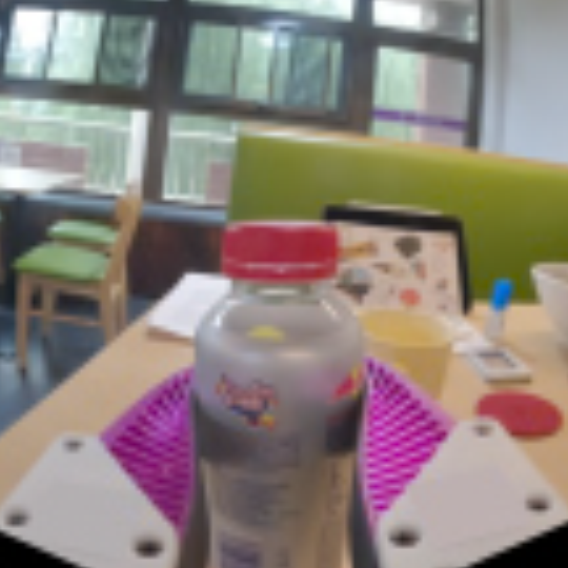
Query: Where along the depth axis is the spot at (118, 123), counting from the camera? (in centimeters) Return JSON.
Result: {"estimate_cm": 279.2}
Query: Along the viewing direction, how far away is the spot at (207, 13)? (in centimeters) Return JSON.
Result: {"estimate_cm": 264.1}
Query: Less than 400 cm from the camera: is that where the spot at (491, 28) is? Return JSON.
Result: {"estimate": true}
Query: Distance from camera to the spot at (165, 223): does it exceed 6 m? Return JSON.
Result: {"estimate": false}
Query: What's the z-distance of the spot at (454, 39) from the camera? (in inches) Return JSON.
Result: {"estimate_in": 109.6}
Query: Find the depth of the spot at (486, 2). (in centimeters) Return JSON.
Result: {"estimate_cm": 253.4}
